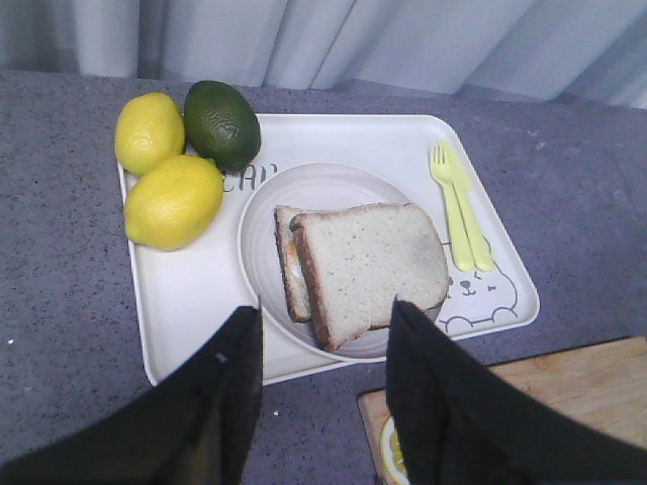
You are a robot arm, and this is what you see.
Q: Guess how far point [572, 347] is from the lens. [inches] No need to be exact. Say it as you would aloud.
A: Twenty inches.
Q: For this image, is point [4, 216] less than 7 inches away from the camera? Return a boolean.
A: False
Q: Guess how far point [517, 361] is from the lens. [inches] No need to be exact. Say it as you would aloud.
A: Eighteen inches.
Q: What distance is there between point [517, 361] and point [44, 274]? [inches] No need to be exact. Say it as you would aloud.
A: Sixteen inches.
